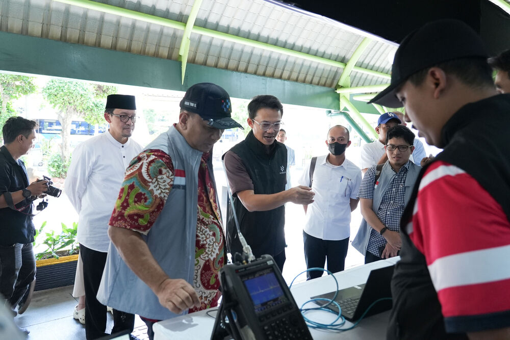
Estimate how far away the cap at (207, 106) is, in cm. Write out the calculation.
Edges: (184, 94), (243, 129)
Physical span ≈ 25.6 cm
Span in pixels = sqrt((243 - 184)^2 + (129 - 94)^2) = 69 px
Focal length ≈ 380 px
Depth = focal length * physical span / span in pixels = 380 * 25.6 / 69 = 141.0 cm
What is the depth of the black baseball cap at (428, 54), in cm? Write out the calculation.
Edges: (367, 103), (480, 39)
Physical span ≈ 29.2 cm
Span in pixels = sqrt((480 - 367)^2 + (103 - 39)^2) = 130 px
Depth = focal length * physical span / span in pixels = 380 * 29.2 / 130 = 85.4 cm
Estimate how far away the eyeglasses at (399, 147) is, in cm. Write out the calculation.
Edges: (385, 146), (411, 146)
Physical span ≈ 16.3 cm
Span in pixels = 411 - 385 = 26 px
Depth = focal length * physical span / span in pixels = 380 * 16.3 / 26 = 238.2 cm
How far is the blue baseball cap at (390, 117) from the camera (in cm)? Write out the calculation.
Edges: (377, 123), (401, 121)
Physical span ≈ 19.3 cm
Span in pixels = sqrt((401 - 377)^2 + (123 - 121)^2) = 24 px
Depth = focal length * physical span / span in pixels = 380 * 19.3 / 24 = 305.6 cm
